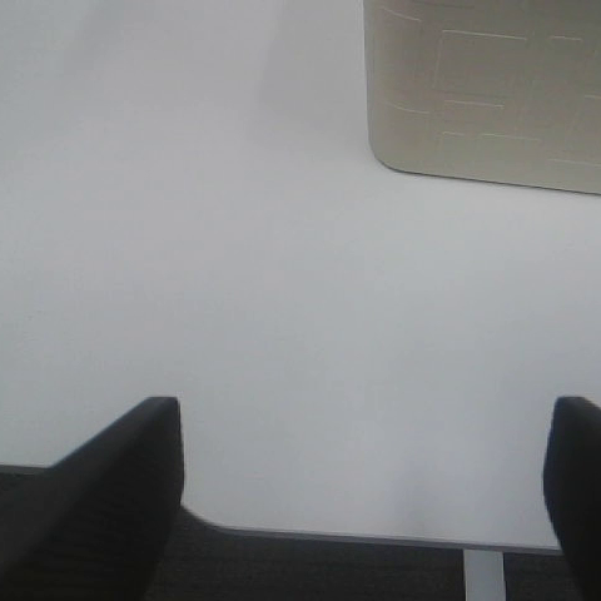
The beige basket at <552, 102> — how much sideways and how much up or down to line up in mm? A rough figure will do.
Right: 97 mm; up: 43 mm.

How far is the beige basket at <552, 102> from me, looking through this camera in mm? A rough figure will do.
Around 311 mm.

